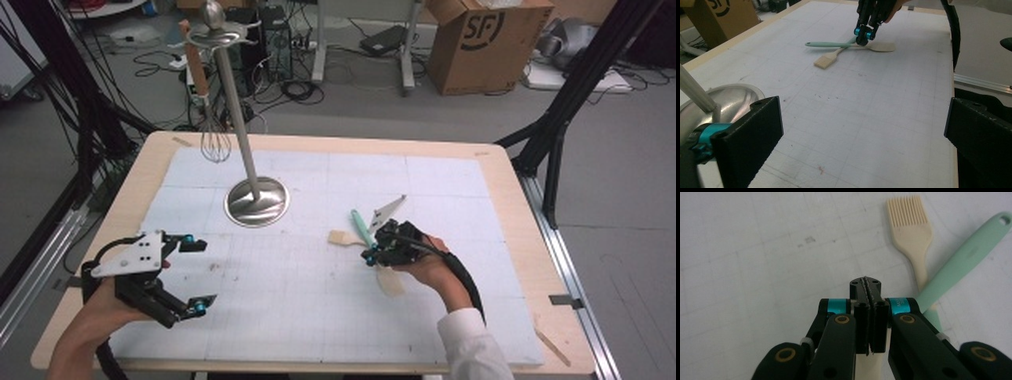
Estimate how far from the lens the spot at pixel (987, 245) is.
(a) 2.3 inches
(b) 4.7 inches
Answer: b
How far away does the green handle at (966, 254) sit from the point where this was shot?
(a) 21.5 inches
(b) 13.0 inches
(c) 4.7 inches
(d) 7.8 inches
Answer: c
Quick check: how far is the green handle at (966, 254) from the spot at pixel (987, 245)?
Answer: 0.6 inches
